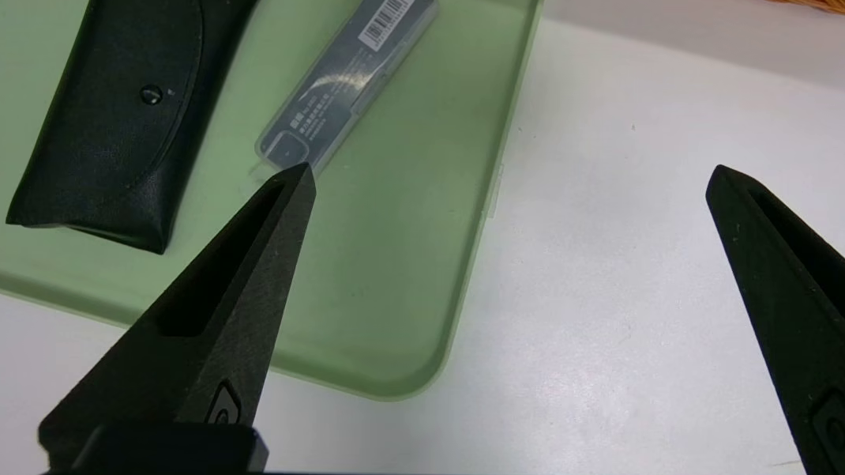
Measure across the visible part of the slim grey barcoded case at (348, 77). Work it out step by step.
Real size ≈ 3.6 cm
Edge pixels: (320, 56), (375, 97)
Apparent size = √((375 - 320)² + (97 - 56)²) = 69 px
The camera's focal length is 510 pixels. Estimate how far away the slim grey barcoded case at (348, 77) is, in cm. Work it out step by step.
Distance = focal length × real size / apparent size = 510 × 3.6 / 69 = 26.6 cm
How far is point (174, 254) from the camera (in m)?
0.291
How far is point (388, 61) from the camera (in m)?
0.273
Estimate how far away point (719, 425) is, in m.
0.282
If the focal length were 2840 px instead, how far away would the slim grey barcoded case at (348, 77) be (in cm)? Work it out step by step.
Distance = focal length × real size / apparent size = 2840 × 3.6 / 69 = 148.2 cm
